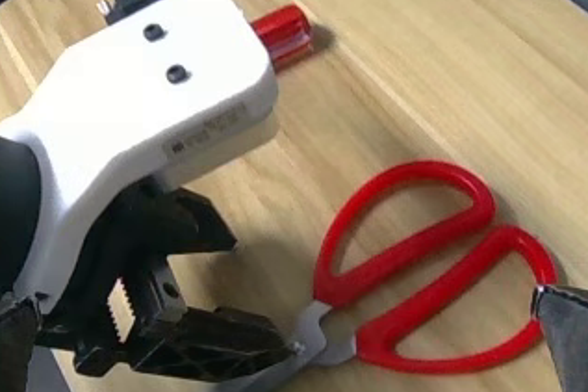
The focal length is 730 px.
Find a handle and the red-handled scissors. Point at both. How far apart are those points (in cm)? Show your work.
Handle: pixel (336, 290), depth ≈ 29.7 cm
Red-handled scissors: pixel (373, 342), depth ≈ 28.1 cm
Gap across the image ≈ 2.3 cm
Depth gap = 29.7 − 28.1 = 1.6 cm
Total distance = √(gap across the image² + depth gap²) = √(2.3² + 1.6²) = 2.8 cm
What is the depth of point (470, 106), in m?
0.332
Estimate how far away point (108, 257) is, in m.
0.216
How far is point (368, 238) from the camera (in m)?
0.311
